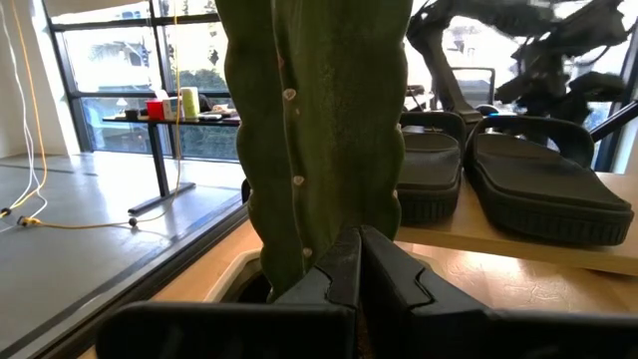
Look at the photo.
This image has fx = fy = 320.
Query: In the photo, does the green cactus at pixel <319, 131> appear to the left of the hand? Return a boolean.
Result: true
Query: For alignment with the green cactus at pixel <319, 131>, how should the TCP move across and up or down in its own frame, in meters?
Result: left by 0.011m, up by 0.035m
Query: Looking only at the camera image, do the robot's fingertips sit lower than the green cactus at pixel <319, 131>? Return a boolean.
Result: true
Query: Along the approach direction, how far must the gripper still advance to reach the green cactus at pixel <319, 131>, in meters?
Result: 0.009m
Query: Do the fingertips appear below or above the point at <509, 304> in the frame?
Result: above
